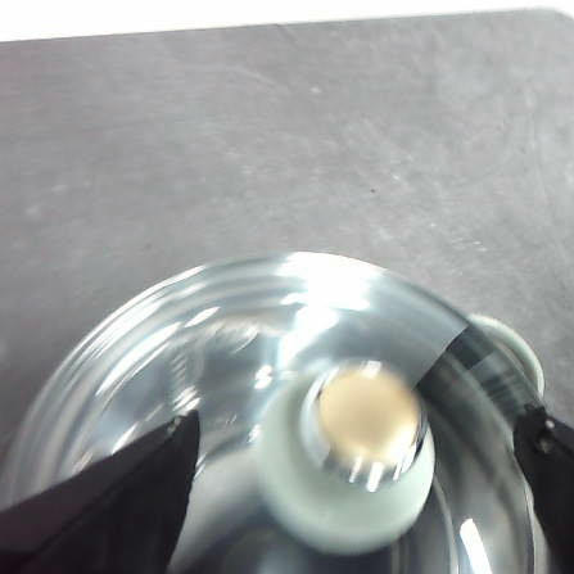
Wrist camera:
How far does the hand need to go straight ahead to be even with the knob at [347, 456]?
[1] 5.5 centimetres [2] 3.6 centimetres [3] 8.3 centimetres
[1]
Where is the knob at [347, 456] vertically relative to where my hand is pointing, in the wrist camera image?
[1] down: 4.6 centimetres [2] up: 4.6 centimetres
[1]
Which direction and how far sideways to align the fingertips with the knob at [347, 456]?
left: 0.4 centimetres
